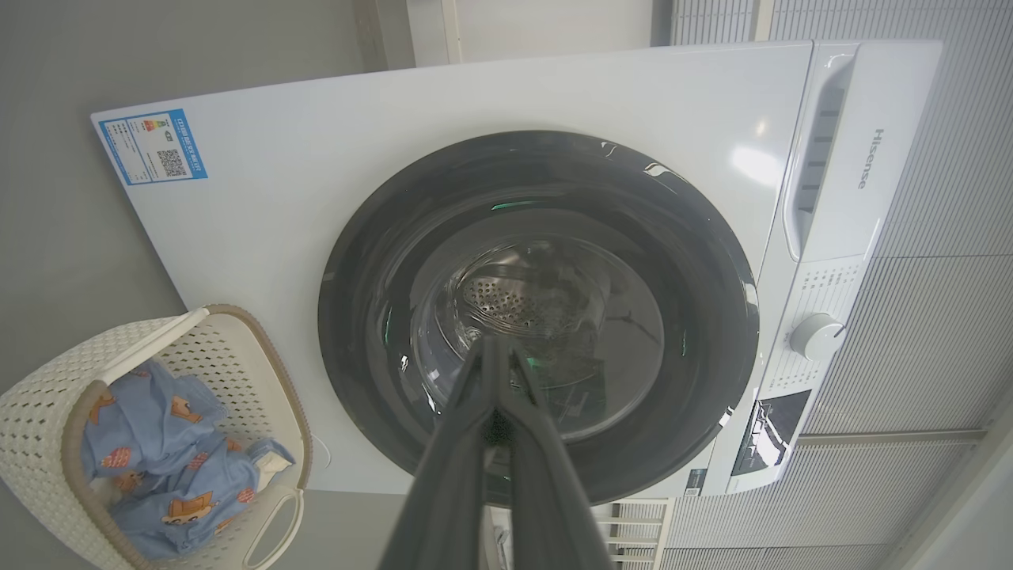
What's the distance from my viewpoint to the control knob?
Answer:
Close to 430 millimeters.
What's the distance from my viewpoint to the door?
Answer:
Close to 384 millimeters.
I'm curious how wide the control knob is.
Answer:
I'd say 51 millimeters.
